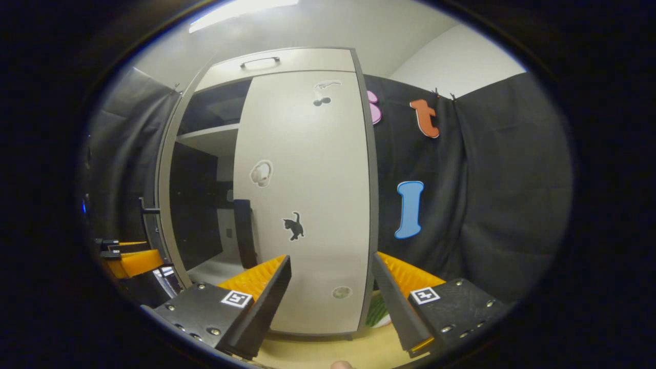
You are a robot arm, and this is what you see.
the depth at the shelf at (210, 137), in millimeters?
343 mm
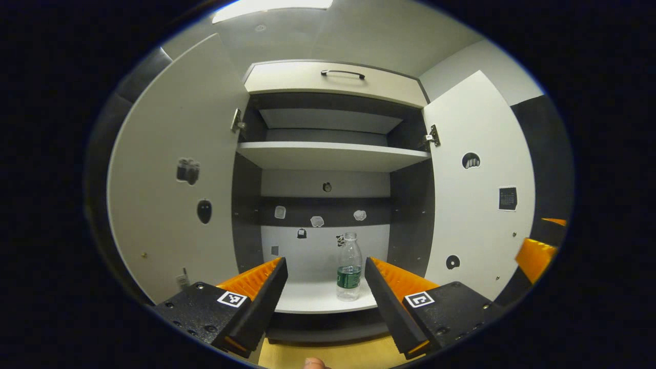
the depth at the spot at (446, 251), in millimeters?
257 mm
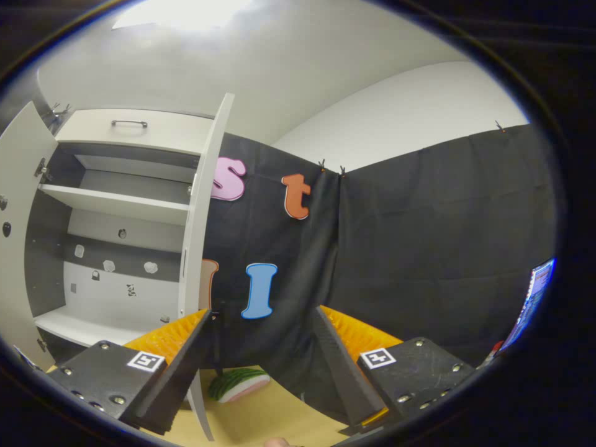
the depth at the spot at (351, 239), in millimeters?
1020 mm
